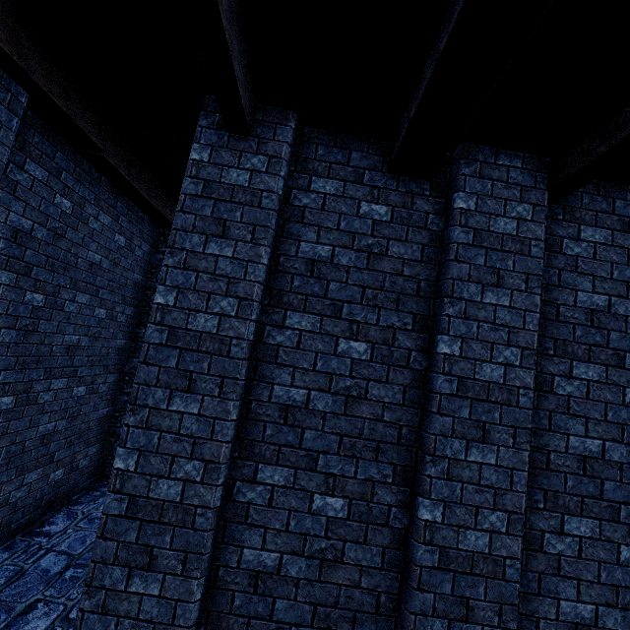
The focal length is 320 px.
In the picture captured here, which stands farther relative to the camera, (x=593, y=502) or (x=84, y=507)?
(x=84, y=507)

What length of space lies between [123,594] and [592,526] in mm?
4326

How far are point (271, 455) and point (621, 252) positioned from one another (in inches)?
170

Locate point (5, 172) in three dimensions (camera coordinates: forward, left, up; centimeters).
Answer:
(389, 382, 176)

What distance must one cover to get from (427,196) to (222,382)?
289 cm

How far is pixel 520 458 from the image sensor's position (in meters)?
2.92

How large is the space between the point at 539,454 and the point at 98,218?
7.27 metres

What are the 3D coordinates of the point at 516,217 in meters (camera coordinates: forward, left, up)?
(3.24, -2.07, 1.01)

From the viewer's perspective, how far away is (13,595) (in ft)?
12.8

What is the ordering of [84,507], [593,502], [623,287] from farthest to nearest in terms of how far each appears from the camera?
[84,507]
[623,287]
[593,502]

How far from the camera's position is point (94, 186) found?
5371 millimetres

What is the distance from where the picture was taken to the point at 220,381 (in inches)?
115

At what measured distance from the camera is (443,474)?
287 centimetres

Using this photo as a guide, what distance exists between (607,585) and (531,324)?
2559 mm

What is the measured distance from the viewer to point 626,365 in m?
3.28

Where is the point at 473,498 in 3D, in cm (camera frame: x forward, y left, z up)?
(286, -144, -167)

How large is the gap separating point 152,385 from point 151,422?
0.33 meters

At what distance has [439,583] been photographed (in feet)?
9.03

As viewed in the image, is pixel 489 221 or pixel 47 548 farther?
pixel 47 548

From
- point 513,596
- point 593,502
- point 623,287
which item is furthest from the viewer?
point 623,287

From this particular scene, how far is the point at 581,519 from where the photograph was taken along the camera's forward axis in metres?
3.06

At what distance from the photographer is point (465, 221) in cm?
321

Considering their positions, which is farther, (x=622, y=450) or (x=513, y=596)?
(x=622, y=450)
